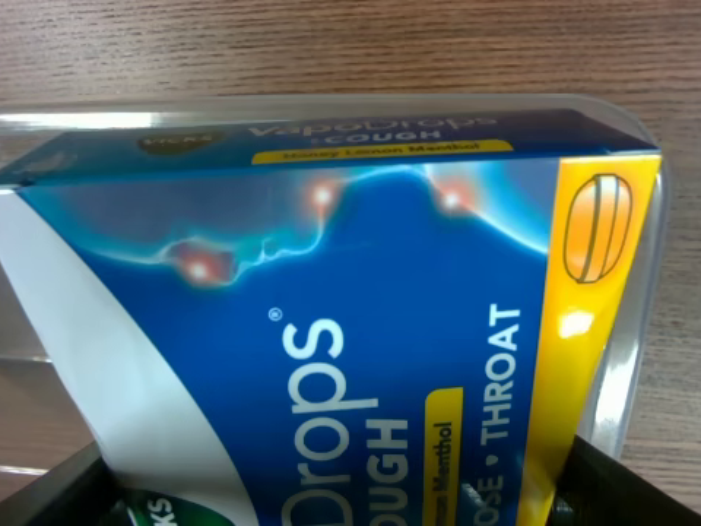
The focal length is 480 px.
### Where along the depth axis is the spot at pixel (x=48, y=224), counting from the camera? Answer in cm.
5.4 centimetres from the camera.

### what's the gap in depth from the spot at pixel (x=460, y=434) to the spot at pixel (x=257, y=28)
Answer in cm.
by 10.3 centimetres

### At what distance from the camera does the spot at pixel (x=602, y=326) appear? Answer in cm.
It's roughly 6.4 centimetres from the lens.

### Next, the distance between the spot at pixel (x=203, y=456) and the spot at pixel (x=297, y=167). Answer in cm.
Straight line: 4.5 centimetres.

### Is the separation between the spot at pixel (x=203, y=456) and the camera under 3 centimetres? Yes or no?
No.

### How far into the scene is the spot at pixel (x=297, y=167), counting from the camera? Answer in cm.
The spot at pixel (x=297, y=167) sits about 5.4 centimetres away.

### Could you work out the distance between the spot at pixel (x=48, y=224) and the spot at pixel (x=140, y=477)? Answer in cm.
It's about 4.1 centimetres.

